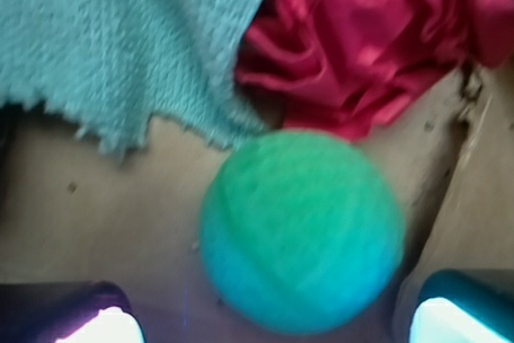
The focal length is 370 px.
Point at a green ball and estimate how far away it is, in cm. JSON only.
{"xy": [302, 231], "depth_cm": 6.1}
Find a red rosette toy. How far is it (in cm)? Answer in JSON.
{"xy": [396, 1], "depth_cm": 5.5}
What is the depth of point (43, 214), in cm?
8.7
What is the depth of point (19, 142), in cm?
8.6
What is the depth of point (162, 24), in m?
0.079
